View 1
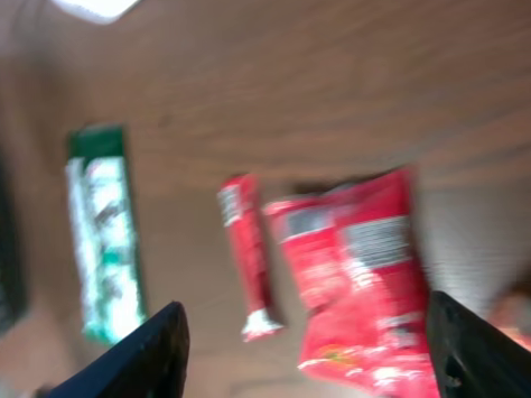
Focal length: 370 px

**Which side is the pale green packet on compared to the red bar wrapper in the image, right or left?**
Left.

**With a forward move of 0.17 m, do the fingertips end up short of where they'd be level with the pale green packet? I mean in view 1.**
Yes.

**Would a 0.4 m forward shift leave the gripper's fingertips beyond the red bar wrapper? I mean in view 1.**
Yes.

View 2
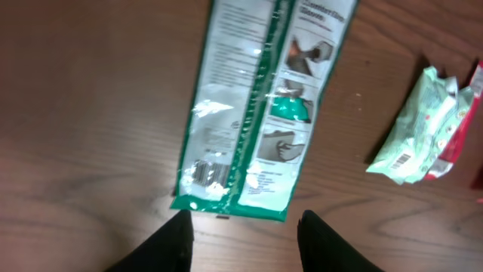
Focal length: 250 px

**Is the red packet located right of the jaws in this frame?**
Yes.

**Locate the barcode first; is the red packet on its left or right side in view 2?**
Right.

